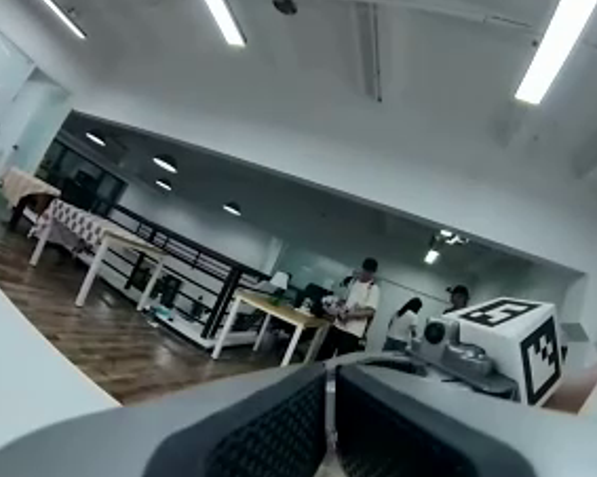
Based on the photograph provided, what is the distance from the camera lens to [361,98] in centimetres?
331.9

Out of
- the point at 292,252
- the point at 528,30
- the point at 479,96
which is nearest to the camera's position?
the point at 528,30

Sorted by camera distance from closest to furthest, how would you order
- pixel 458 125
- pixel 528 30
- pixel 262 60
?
pixel 528 30 → pixel 458 125 → pixel 262 60

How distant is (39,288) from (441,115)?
419.7 centimetres

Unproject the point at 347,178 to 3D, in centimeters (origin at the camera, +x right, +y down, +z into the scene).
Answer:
(49.6, -62.0, 320.2)

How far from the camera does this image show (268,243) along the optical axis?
4596 mm

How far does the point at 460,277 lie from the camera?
13.948 feet

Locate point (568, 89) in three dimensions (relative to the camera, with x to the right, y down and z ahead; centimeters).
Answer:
(218.0, -119.5, 189.7)

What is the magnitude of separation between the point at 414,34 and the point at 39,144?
5689 mm

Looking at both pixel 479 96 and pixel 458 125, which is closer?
pixel 479 96

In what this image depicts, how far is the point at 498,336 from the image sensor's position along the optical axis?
6.86 inches

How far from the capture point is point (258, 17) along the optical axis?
293.7 cm

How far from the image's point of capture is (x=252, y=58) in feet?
11.89

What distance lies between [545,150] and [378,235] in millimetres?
2495

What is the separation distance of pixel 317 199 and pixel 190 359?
291.1cm

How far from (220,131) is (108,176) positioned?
9.041ft

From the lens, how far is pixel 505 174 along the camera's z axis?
107.53 inches

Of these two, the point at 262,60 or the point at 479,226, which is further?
the point at 262,60

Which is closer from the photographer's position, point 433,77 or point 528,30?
point 528,30

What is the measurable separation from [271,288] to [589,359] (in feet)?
10.41

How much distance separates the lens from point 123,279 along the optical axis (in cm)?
366.2

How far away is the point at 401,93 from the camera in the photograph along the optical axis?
3063 mm

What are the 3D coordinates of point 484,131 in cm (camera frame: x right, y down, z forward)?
(192.1, -110.1, 286.7)
